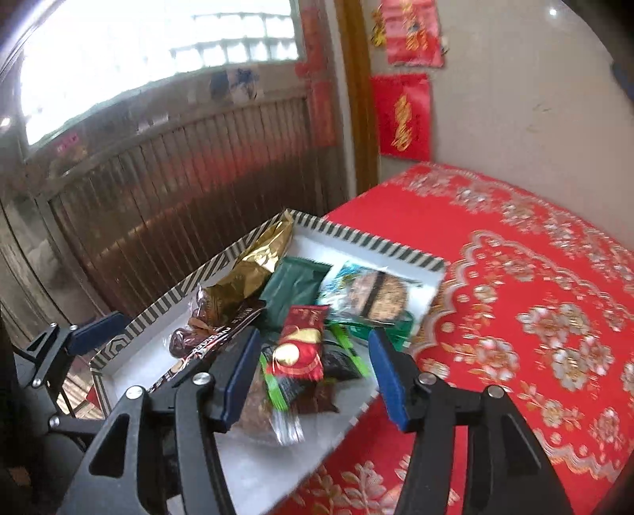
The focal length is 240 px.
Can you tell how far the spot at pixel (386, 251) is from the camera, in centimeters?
25.2 cm from the camera.
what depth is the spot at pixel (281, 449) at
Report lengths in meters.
I'd estimate 0.137 m.
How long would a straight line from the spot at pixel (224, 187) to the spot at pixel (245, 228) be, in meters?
I get 0.111 m.
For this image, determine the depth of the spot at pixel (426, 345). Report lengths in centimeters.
I'd estimate 19.0 cm.
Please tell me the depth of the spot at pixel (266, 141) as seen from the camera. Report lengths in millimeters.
I'd say 480 mm.
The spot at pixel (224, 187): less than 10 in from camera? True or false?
false
